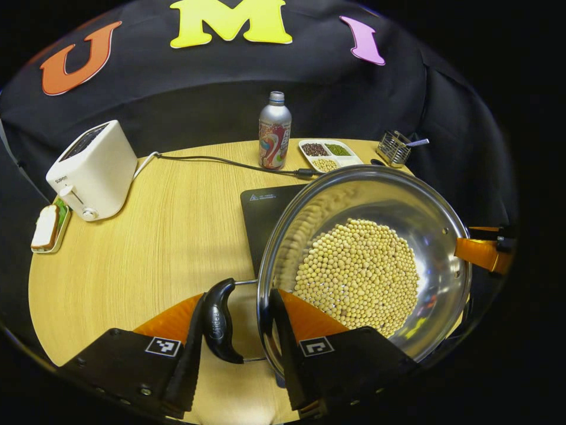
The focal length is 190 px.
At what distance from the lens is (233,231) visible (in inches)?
11.89

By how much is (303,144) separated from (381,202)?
32.1cm

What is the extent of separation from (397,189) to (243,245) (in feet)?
0.778

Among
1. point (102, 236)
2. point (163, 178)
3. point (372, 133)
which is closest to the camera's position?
point (102, 236)

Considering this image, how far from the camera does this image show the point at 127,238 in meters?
0.251

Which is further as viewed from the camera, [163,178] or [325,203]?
[163,178]

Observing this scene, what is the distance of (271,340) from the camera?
0.327ft

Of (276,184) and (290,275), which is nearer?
(290,275)

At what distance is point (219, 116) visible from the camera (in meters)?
0.479

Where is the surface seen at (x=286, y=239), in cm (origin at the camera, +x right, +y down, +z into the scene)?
(0.3, 2.7, 16.3)

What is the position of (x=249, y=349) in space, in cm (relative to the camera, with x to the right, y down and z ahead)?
(-3.2, 20.1, 18.1)

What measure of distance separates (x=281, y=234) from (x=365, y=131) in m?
0.672

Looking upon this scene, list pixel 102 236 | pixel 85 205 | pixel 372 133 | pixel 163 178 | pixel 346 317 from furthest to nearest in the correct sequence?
pixel 372 133, pixel 163 178, pixel 102 236, pixel 85 205, pixel 346 317

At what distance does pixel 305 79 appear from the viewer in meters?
0.458

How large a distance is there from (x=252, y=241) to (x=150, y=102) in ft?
1.704

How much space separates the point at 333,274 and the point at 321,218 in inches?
2.83

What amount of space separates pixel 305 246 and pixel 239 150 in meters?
0.354

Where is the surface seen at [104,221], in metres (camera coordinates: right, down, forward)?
(-0.362, 0.019, 0.257)

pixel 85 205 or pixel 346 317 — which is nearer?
pixel 346 317

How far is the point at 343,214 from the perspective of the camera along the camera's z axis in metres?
0.223

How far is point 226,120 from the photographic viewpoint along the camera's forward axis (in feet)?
1.638

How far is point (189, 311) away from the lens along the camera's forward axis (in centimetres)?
9.6

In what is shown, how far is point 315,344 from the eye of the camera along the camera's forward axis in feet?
0.218
